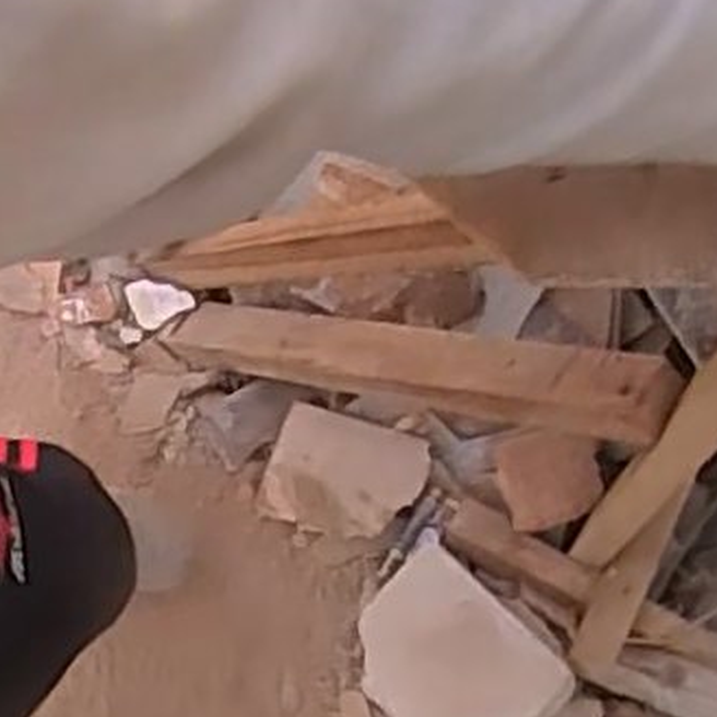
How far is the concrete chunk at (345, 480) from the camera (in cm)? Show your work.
Edges: (268, 455), (418, 499)
Real span ≈ 16.6 cm
Span in pixels = √((418 - 268)² + (499 - 455)²) = 156 px
Focal length ≈ 1240 px
Distance from the camera = focal length × real span / span in pixels = 1240 × 16.6 / 156 = 131.9 cm
